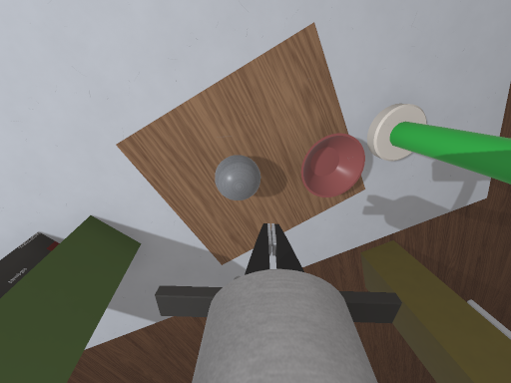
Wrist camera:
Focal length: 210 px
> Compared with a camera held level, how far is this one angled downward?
approximately 64°
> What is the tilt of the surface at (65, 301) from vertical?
approximately 0°
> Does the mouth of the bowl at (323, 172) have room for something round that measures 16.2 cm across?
no
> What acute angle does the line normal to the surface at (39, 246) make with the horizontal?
approximately 0°
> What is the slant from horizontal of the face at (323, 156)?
approximately 0°
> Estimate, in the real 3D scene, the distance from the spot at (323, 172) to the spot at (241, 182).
approximately 15.9 cm
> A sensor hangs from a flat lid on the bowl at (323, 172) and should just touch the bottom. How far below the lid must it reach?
approximately 2.9 cm
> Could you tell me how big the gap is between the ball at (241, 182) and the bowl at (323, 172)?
approximately 6.3 cm
